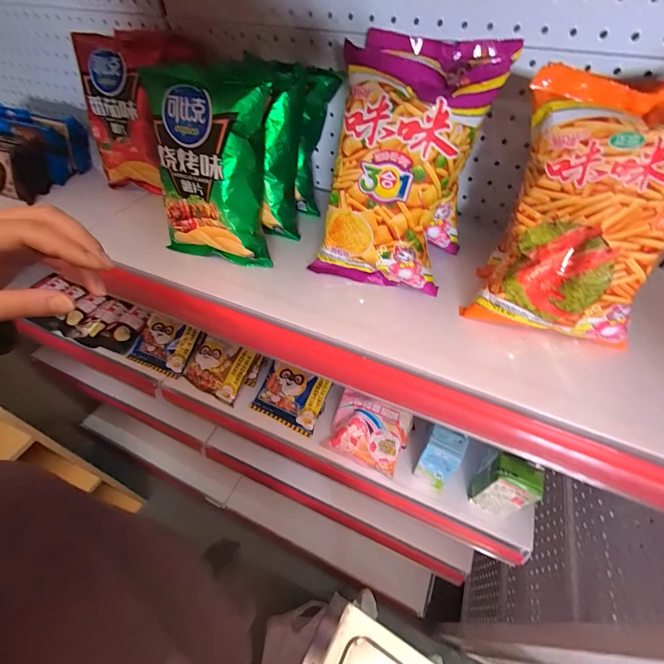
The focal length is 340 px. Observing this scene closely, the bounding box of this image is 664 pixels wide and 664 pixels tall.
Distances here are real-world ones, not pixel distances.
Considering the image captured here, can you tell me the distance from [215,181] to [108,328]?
0.566 metres

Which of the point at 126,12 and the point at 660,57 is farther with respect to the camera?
the point at 126,12

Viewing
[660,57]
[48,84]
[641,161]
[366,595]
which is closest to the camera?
[641,161]

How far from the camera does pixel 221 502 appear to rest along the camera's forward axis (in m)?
1.170

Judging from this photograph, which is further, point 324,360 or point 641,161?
point 324,360

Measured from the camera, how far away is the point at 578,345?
0.328 meters

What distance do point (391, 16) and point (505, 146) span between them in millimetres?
189

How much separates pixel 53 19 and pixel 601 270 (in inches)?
32.81

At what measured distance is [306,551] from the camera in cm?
112.1

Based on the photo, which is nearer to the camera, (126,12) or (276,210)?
(276,210)

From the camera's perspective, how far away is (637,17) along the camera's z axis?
0.297 m

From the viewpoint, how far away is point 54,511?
1.236ft

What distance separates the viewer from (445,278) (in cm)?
43.4

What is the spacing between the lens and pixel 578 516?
1.917 feet

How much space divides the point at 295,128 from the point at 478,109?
186 mm

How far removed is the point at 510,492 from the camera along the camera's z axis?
0.453m

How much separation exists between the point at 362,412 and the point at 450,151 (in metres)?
0.415

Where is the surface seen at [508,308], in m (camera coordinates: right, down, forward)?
(0.164, -0.022, 0.317)

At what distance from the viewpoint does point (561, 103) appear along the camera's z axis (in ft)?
0.821

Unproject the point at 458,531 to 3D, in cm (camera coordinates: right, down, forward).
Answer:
(19.6, 31.1, 52.9)

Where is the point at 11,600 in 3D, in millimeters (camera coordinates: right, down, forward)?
(-322, 270, 342)

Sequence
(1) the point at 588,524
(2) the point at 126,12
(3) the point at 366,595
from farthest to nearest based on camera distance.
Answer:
(3) the point at 366,595 > (1) the point at 588,524 > (2) the point at 126,12

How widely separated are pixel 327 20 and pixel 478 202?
0.935 feet
